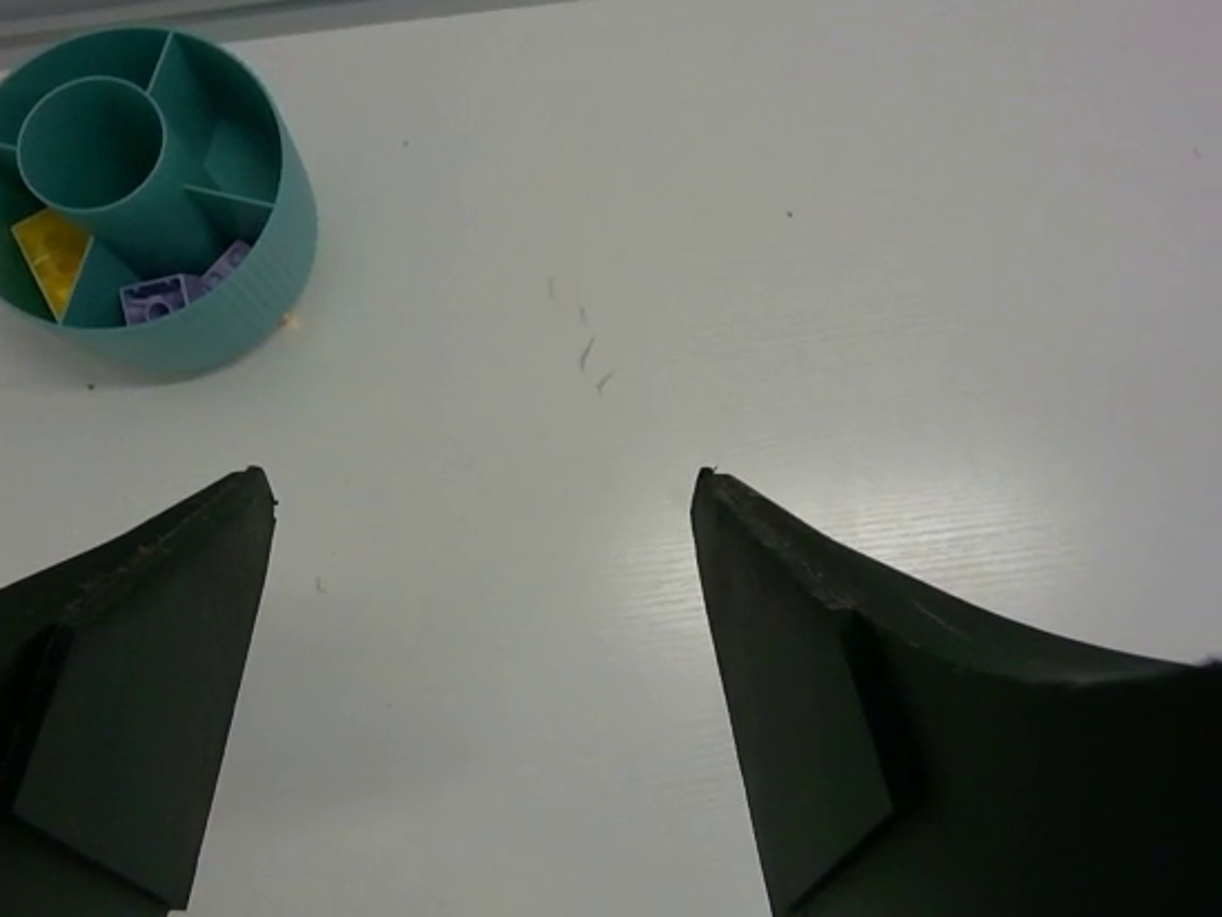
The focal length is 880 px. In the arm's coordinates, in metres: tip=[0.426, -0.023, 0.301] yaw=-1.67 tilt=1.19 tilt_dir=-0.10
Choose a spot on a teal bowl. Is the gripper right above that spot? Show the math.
Teal bowl: at (136, 132)
Where the gripper would land: (509, 609)
Offset right in the picture ≈ -0.168 m
Offset up in the picture ≈ 0.209 m
Picture right, in the arm's axes = (cos(yaw), sin(yaw)) = (cos(-1.67), sin(-1.67)) = (-0.099, -0.995)
Picture up, in the arm's axes = (-sin(yaw), cos(yaw)) = (0.995, -0.099)
Move = offset right · picture right + offset up · picture up = -0.168 · (-0.099, -0.995) + 0.209 · (0.995, -0.099) = (0.225, 0.146) m
Goal = tip + move = (0.426, -0.023) + (0.225, 0.146) = (0.651, 0.123) m
Length of the move = √(0.225² + 0.146²) = 0.268 m
Lined up (within 0.02 m)? 0.268 ≥ 0.02, so no
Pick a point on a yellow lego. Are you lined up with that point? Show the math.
Yellow lego: at (52, 243)
Where the gripper would land: (509, 609)
Offset right in the picture ≈ -0.212 m
Offset up in the picture ≈ 0.165 m
Picture right, in the arm's axes = (cos(yaw), sin(yaw)) = (cos(-1.67), sin(-1.67)) = (-0.099, -0.995)
Picture up, in the arm's axes = (-sin(yaw), cos(yaw)) = (0.995, -0.099)
Move = offset right · picture right + offset up · picture up = -0.212 · (-0.099, -0.995) + 0.165 · (0.995, -0.099) = (0.185, 0.195) m
Goal = tip + move = (0.426, -0.023) + (0.185, 0.195) = (0.611, 0.172) m
Length of the move = √(0.185² + 0.195²) = 0.269 m
Lined up (within 0.02 m)? 0.269 ≥ 0.02, so no
